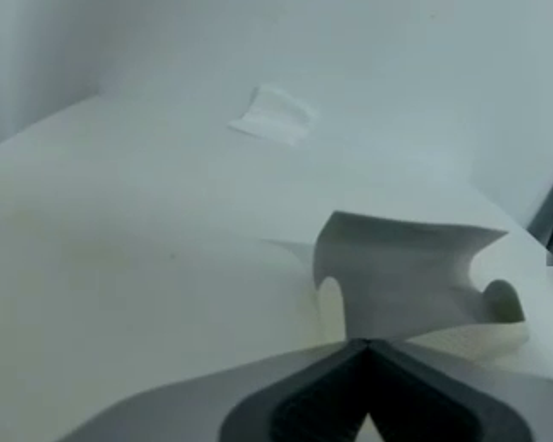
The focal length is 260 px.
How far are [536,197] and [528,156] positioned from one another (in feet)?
0.670

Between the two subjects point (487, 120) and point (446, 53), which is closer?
point (446, 53)

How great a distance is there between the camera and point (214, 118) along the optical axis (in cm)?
42.3

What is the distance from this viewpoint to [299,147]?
15.43 inches

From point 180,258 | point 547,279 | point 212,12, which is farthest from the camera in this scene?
point 212,12

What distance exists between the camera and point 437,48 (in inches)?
13.75

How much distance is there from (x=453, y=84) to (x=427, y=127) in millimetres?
103

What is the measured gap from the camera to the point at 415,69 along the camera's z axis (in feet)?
1.233

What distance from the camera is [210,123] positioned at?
396 millimetres

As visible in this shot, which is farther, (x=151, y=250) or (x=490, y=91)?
(x=490, y=91)

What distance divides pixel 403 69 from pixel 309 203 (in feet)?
1.101

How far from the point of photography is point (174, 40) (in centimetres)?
37.3

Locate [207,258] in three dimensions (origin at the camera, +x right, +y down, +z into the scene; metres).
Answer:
(-0.047, 0.025, 0.181)

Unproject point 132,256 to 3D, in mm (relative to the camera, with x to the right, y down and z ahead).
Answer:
(-94, 22, 169)

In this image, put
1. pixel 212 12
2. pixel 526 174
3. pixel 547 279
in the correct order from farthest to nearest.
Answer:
pixel 526 174
pixel 212 12
pixel 547 279

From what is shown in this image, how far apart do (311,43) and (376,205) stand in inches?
11.42

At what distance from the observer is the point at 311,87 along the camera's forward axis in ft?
1.350

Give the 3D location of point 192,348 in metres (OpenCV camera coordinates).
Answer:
(-0.045, 0.063, 0.129)

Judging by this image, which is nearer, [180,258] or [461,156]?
[180,258]

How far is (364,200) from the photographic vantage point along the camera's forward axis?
29.3 cm

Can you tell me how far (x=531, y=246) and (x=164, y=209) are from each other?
0.508m

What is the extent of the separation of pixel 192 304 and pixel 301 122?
37.5 cm

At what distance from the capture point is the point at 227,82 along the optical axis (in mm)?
411
